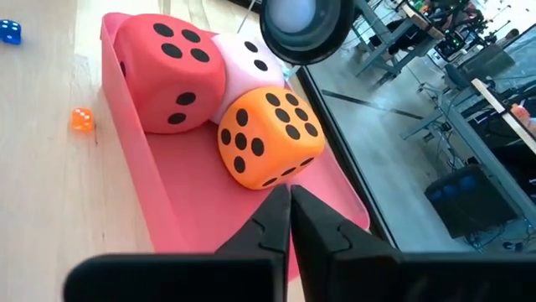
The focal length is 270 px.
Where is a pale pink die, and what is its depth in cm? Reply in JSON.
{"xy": [254, 71], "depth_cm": 27.1}
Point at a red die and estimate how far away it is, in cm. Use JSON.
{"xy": [170, 59], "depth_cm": 21.6}
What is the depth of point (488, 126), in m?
2.36
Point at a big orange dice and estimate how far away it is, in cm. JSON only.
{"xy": [270, 134], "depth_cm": 24.2}
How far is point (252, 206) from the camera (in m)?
0.28
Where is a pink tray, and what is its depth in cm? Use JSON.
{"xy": [198, 205], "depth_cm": 24.3}
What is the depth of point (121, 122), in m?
0.22
